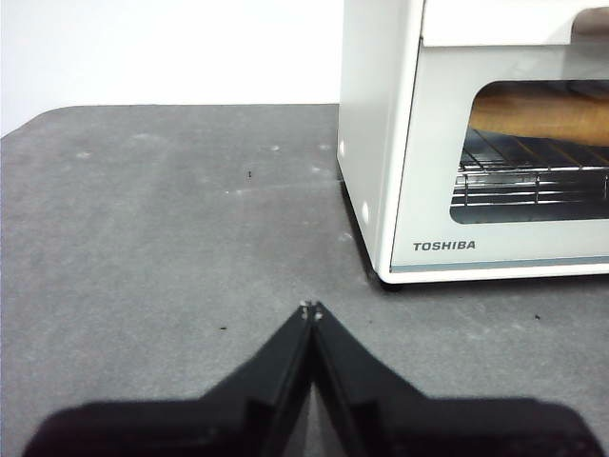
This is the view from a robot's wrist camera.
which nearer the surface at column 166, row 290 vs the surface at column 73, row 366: The surface at column 73, row 366.
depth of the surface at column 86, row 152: 52.8 cm.
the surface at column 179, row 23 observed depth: 62.9 cm.
